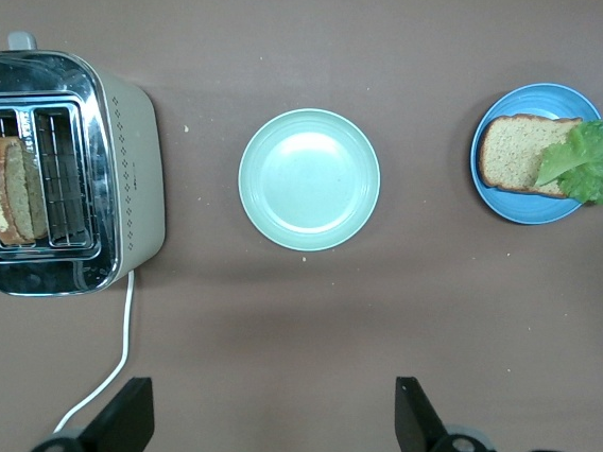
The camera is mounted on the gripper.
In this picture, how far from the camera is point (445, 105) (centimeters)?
It's about 59.0 centimetres away.
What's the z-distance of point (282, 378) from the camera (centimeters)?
It's about 64.5 centimetres away.
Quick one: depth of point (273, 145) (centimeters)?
Maybe 57.8 centimetres.
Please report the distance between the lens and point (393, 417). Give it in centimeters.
That's 66.1 centimetres.
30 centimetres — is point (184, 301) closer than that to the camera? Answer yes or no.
No.
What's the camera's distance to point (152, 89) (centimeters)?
Roughly 57.4 centimetres.
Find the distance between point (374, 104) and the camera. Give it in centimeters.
Maybe 58.6 centimetres.
